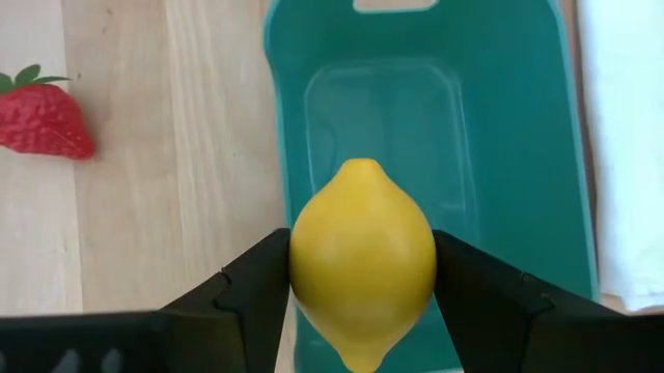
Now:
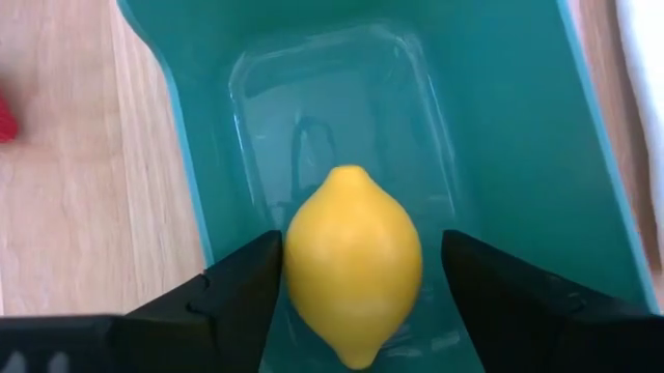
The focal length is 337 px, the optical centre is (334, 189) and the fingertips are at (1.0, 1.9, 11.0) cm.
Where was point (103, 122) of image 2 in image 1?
[162, 144]
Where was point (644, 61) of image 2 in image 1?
[601, 115]
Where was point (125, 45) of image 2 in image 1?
[180, 76]
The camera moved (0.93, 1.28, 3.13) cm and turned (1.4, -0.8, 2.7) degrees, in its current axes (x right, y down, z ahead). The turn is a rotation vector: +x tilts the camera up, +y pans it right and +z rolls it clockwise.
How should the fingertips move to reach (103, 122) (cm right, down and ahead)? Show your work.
Same point in image 1: (162, 144)
Lens distortion: small
Corrected for the turn = (162, 144) rotated by (-1.4, 0.8, -2.7) degrees = (167, 161)
Shift in x = 167 - 103 = 64 px
Pixels from centre = 167 - 334 = -167 px
Depth = (focal length * move right - pixels from centre * move ahead) / shift = (337 * 0.93 - (-167) * 3.13) / 64 = (313.41 - (-522.71)) / 64 = 836.12 / 64 = 13.1 cm
Right of the camera = (x - centre x) * depth / focal length = (103 - 334) * 13.1 / 337 = -9.0 cm
Down from the camera = (y - centre y) * depth / focal length = (122 - 189) * 13.1 / 337 = -2.6 cm
From the fingertips = (right, down, depth) - fingertips = (-9.0, -2.6, 13.1) - (1.0, 1.9, 11.0) = (-10.0, -4.5, 2.1) cm
Would closing now pinch that exact spot? no
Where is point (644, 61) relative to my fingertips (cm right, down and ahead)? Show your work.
Same point in image 1: (601, 115)
Lens distortion: small
Corrected for the turn = (601, 115) rotated by (-1.4, 0.8, -2.7) degrees = (604, 110)
Shift in y = 110 - 61 = 49 px
Pixels from centre = 110 - 189 = -79 px
Depth = (focal length * move down - pixels from centre * move ahead) / shift = (337 * 1.28 - (-79) * 3.13) / 49 = (431.36 - (-247.27)) / 49 = 678.63 / 49 = 13.8 cm
Right of the camera ~ 12.9 cm
Down from the camera ~ -5.3 cm
From the fingertips = (right, down, depth) - fingertips = (12.9, -5.3, 13.8) - (1.0, 1.9, 11.0) = (11.9, -7.2, 2.8) cm
Would closing now pinch that exact spot? no
